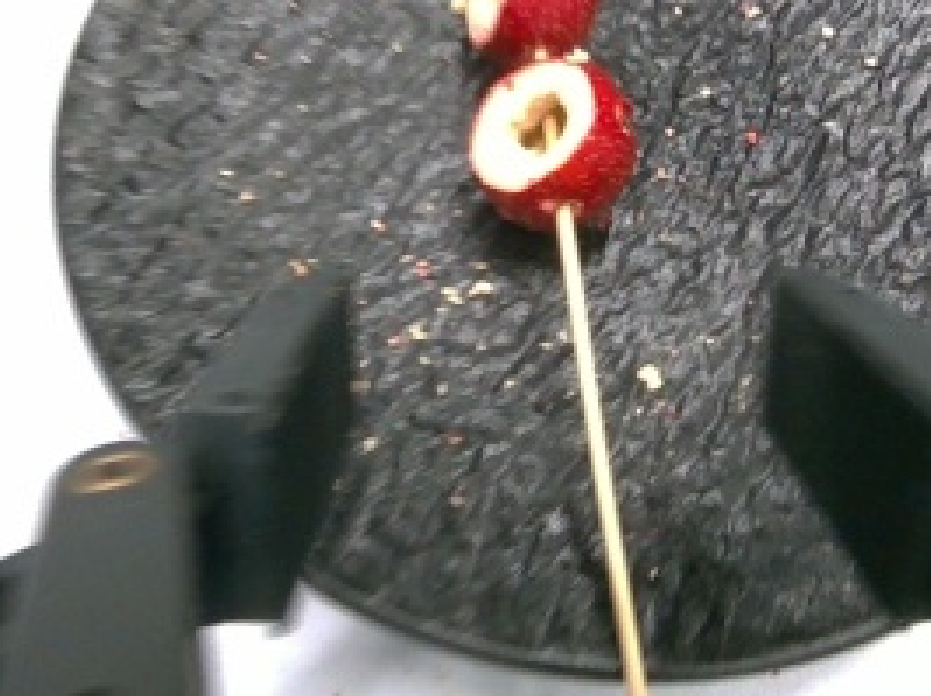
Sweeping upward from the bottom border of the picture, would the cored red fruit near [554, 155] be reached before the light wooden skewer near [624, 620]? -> no
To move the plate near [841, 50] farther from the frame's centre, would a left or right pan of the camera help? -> left
